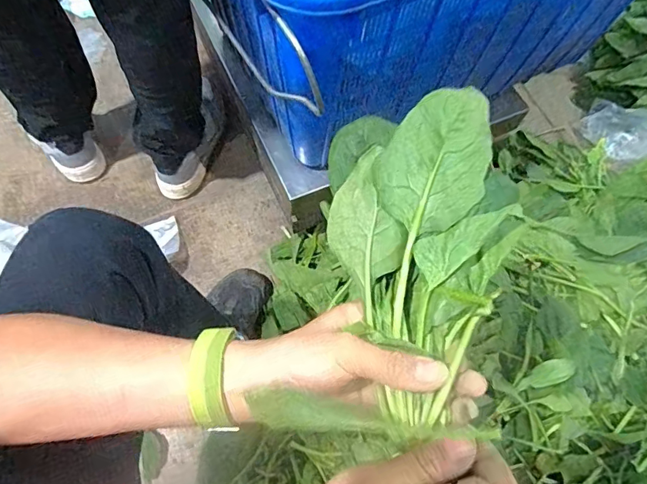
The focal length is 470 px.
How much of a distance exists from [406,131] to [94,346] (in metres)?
0.27

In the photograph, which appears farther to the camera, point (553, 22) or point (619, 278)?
point (619, 278)

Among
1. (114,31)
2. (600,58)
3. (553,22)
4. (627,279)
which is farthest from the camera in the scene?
(600,58)

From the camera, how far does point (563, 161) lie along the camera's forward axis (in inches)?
40.03

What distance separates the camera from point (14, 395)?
31.2 centimetres

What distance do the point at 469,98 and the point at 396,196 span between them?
9.3cm

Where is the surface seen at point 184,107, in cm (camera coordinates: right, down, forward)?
(-23.8, -23.0, 80.7)

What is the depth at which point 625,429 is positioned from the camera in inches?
29.96

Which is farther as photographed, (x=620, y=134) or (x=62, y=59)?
(x=620, y=134)

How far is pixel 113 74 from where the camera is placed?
1095 millimetres

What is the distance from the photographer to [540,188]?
92.0cm

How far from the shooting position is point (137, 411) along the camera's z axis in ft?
1.06

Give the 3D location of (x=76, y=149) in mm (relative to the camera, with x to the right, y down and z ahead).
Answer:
(-478, -179, 915)

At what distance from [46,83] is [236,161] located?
37.8cm

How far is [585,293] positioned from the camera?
76.0 cm

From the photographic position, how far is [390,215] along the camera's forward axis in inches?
13.29

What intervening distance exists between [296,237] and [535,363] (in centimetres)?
47.7

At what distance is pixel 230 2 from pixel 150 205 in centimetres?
49.7

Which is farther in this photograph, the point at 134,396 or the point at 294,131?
the point at 294,131

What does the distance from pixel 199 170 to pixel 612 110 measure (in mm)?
939

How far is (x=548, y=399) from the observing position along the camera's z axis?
27.06 inches

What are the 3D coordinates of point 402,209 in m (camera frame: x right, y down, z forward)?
(0.056, -0.023, 0.337)

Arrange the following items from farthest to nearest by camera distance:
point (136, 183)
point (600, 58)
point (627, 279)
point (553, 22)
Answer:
1. point (600, 58)
2. point (136, 183)
3. point (627, 279)
4. point (553, 22)
